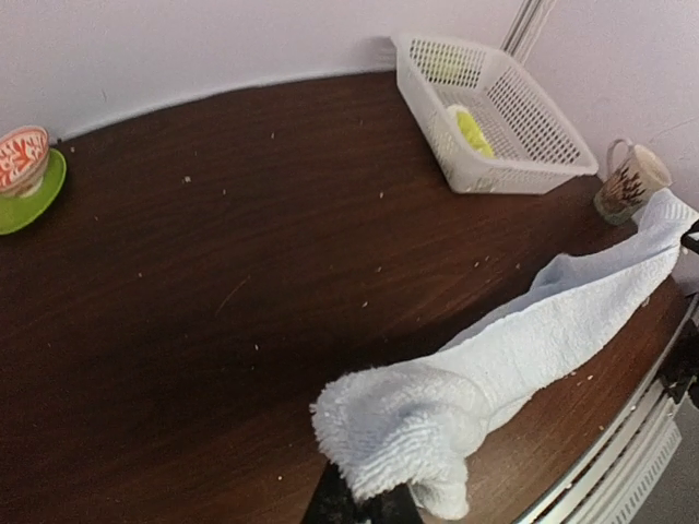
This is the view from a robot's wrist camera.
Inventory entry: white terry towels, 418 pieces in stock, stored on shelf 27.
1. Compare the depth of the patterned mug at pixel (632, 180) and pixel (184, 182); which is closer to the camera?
pixel (184, 182)
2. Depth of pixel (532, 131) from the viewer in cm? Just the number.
57.0
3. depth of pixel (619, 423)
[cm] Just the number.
37.3
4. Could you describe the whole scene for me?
A dark brown wood-look tabletop with small pale specks fills most of the view, and a white towel is held by dark grippers at its two ends. A white plastic basket with something yellow-green inside stands at the back next to a mug with a dark branching design. On the left, a red and white patterned bowl sits on a bright green saucer.
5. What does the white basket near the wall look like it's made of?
Perforated white plastic
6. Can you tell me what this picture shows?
A white towel is stretched out above a dark wooden surface, with a basket, a mug and a bowl on a green saucer near the edges.
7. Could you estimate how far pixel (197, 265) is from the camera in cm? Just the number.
36.8
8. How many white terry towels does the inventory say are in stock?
418 pieces
